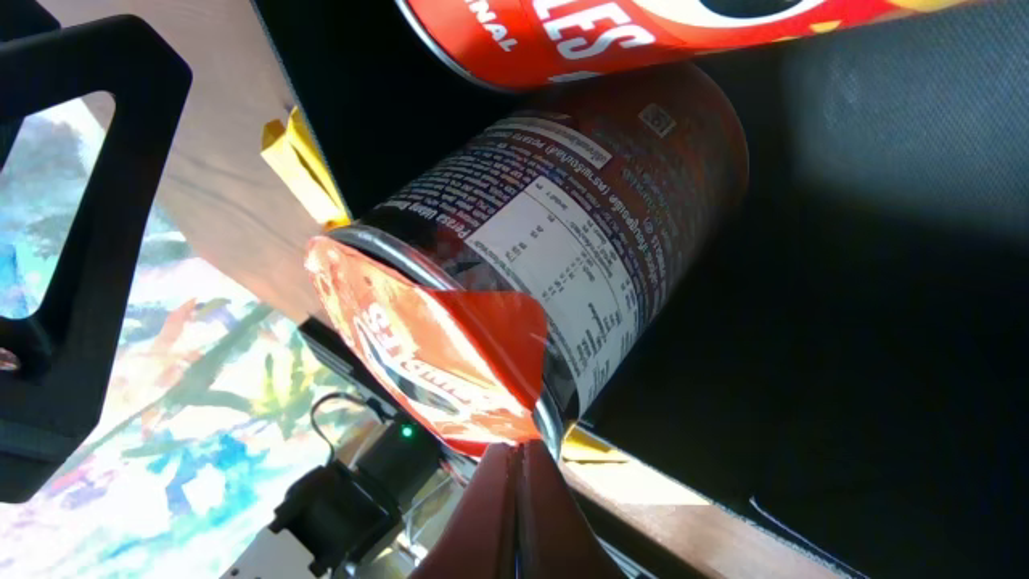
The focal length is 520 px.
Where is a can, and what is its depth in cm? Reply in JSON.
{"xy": [494, 282], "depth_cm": 9.8}
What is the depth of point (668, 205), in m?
0.121
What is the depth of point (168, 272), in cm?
106.6
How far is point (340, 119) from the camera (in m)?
0.132
